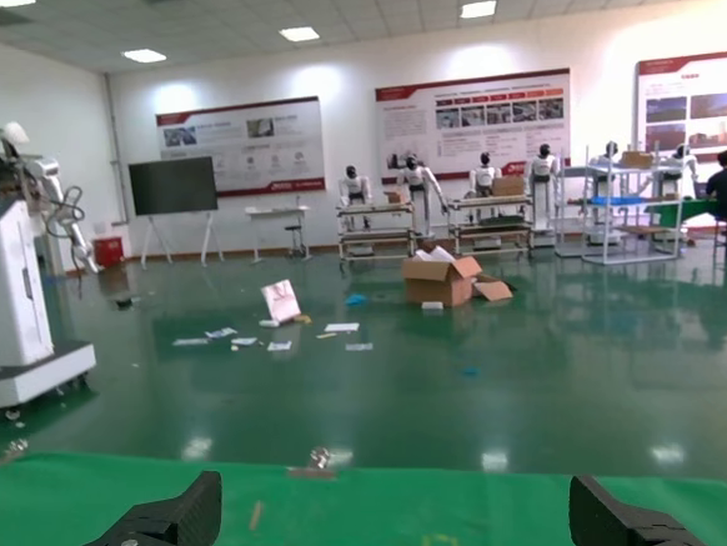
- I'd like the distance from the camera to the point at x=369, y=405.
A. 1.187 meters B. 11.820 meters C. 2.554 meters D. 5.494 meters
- C
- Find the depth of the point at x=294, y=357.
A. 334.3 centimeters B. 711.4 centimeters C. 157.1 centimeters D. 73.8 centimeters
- A
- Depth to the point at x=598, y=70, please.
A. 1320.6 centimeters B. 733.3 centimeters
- B
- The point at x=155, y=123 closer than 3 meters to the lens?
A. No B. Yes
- A
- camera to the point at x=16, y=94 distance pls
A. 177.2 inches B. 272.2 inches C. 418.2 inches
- B
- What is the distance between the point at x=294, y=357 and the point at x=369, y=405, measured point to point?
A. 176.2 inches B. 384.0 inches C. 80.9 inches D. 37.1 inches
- D
